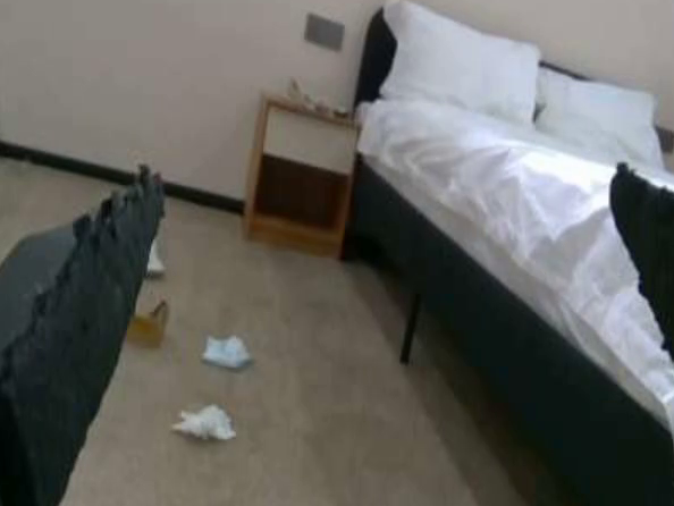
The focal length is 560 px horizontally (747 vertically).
Input: What's the depth of the brown paper scrap @ (150, 323) in this frame?
Output: about 132 cm
Input: how far the white-sheeted bed @ (528, 207) from the wooden nightstand @ (300, 176)
Output: about 131 cm
Input: between the white-sheeted bed @ (528, 207) and the wooden nightstand @ (300, 176) which is further from camera
Output: the wooden nightstand
Input: Is it more than 300 cm from the camera to the point at (430, 151)? (yes/no)
Output: no
Input: Find the real distance, not the image one, between the point at (546, 187) and the brown paper scrap @ (150, 323).
Output: about 91 cm
